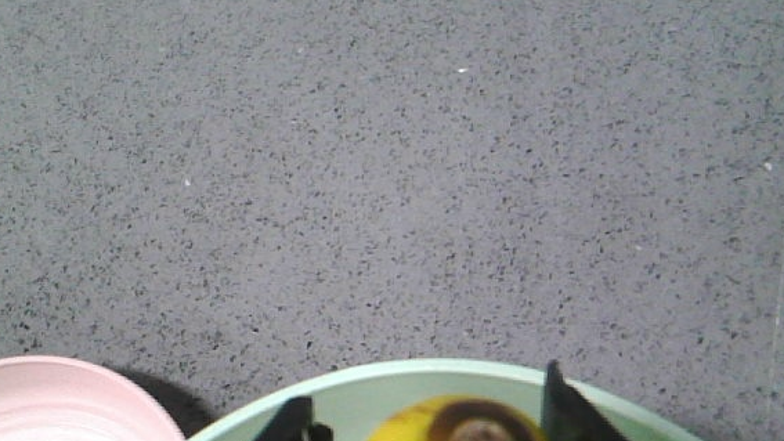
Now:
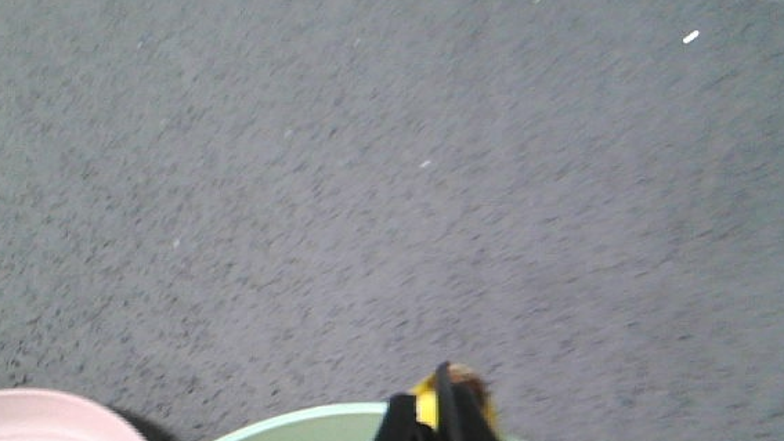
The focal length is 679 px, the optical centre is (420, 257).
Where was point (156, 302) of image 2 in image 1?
[170, 250]
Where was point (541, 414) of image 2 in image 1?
[623, 351]
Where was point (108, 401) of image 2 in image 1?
[125, 364]
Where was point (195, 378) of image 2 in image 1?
[219, 332]
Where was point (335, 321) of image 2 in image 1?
[372, 259]
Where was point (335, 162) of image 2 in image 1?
[358, 78]
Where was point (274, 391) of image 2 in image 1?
[309, 343]
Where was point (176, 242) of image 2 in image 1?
[186, 182]
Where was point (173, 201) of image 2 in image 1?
[181, 136]
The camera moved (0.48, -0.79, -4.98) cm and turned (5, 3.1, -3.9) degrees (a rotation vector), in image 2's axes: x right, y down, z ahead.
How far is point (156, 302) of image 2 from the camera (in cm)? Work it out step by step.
Same point in image 1: (170, 250)
Lens distortion: small
Without the rotation = (170, 250) rotated by (-5, -3.1, 3.9) degrees = (126, 291)
Parallax in x = 126 - 156 = -30 px
Pixels from centre = 126 - 420 = -294 px
Depth = (focal length * move right - pixels from centre * move ahead) / parallax = (679 * 0.48 - (-294) * (-4.98)) / (-30) = (325.92 - 1464.12) / (-30) = -1138.2 / (-30) = 37.9 cm
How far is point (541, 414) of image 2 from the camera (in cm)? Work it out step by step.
Same point in image 1: (623, 351)
Lens distortion: small
Without the rotation = (623, 351) rotated by (-5, -3.1, 3.9) degrees = (578, 423)
Parallax in x = 578 - 541 = 37 px
Pixels from centre = 578 - 420 = 158 px
Depth = (focal length * move right - pixels from centre * move ahead) / parallax = (679 * 0.48 - 158 * (-4.98)) / 37 = (325.92 - (-786.84)) / 37 = 1112.76 / 37 = 30.1 cm
